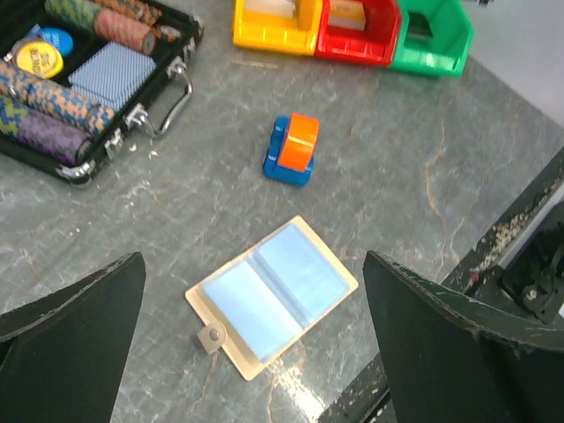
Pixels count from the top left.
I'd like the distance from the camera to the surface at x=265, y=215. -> around 44.1 cm
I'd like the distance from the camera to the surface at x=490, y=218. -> around 52.3 cm
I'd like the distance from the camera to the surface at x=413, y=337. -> around 10.5 cm
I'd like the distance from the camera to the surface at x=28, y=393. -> around 7.0 cm
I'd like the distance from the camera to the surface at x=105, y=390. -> around 10.6 cm
